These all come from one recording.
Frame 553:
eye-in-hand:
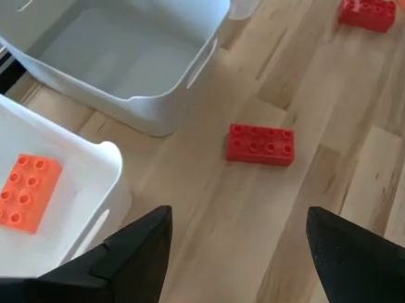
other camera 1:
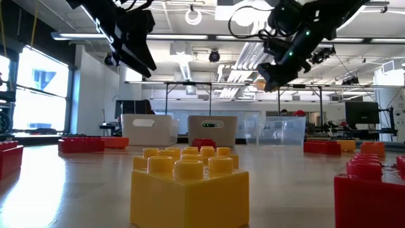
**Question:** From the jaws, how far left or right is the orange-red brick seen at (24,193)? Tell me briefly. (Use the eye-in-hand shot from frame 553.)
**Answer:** 0.169 metres left, more or less.

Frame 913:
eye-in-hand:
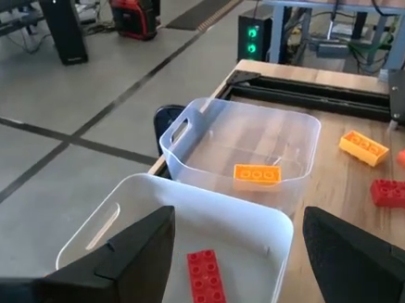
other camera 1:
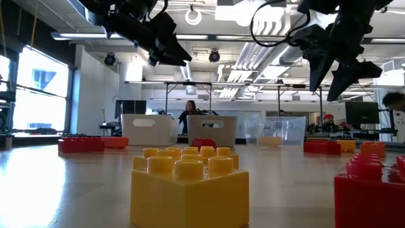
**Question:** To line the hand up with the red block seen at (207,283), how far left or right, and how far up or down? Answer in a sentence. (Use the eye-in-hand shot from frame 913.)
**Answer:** That's 0.021 metres left and 0.155 metres down.

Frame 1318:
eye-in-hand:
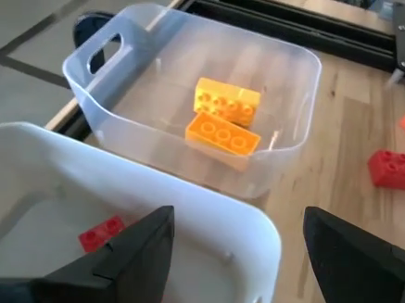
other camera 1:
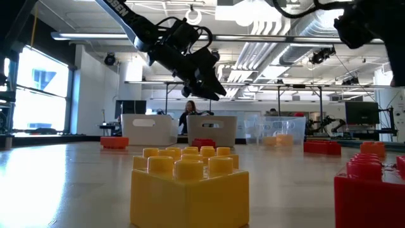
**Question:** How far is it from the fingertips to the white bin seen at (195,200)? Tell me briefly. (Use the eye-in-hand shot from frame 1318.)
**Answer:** About 0.078 metres from the white bin seen at (195,200).

